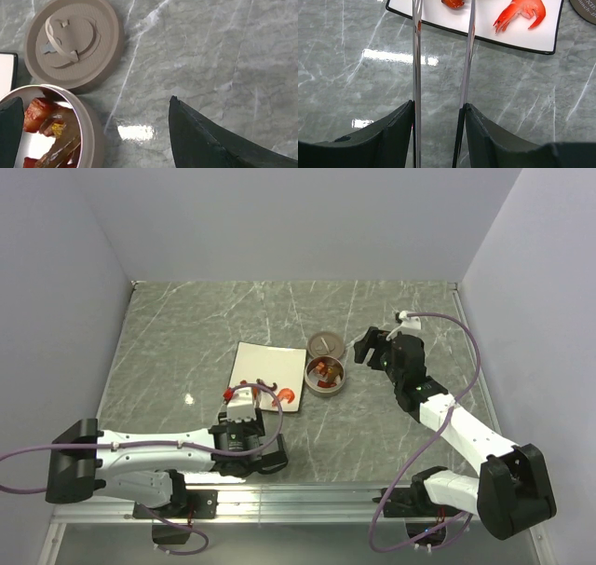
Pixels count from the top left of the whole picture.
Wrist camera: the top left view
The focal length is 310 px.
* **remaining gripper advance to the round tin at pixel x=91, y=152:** 32 millimeters
